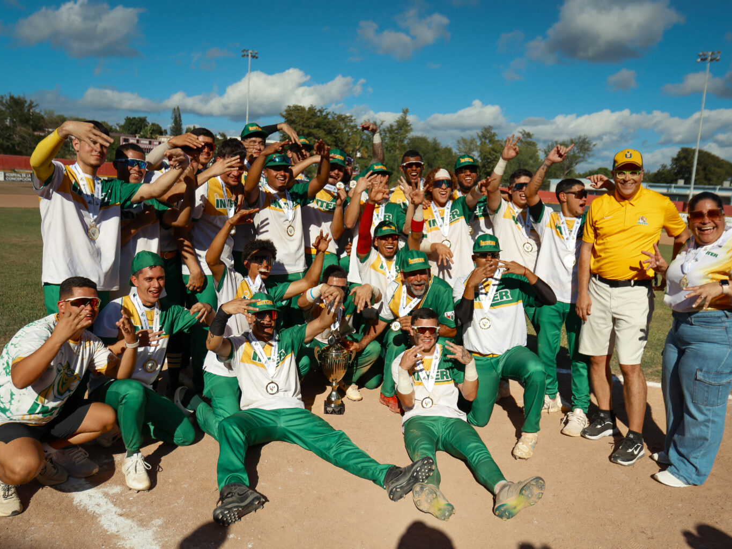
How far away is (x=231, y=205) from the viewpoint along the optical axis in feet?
20.3

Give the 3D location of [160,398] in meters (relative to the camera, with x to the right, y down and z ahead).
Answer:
(-1.93, 1.16, 4.73)

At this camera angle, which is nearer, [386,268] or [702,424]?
[702,424]

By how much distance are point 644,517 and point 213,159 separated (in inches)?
239

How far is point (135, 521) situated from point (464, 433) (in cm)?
278

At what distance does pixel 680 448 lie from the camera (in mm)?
4479

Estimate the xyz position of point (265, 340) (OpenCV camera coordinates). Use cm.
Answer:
(-100, 65, 501)

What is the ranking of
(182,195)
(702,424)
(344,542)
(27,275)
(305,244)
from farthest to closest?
(27,275) → (305,244) → (182,195) → (702,424) → (344,542)

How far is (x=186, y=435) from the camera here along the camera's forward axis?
4815 millimetres

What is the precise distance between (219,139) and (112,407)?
175 ft

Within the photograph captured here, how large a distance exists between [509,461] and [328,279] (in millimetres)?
2736

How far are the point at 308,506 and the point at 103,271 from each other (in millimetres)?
2987

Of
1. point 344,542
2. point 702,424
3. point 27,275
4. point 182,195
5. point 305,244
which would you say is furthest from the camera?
point 27,275

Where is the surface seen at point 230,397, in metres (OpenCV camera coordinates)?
(-1.36, 1.24, 5.06)

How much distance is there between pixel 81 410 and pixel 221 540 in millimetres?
1684

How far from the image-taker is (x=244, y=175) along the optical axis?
6.50 meters

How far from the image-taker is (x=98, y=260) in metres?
4.93

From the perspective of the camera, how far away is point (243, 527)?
372cm

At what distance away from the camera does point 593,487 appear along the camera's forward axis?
14.3ft

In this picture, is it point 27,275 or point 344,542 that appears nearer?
point 344,542

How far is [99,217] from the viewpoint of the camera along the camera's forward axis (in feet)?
16.3

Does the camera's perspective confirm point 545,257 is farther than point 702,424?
Yes

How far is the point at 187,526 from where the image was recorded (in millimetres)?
3711
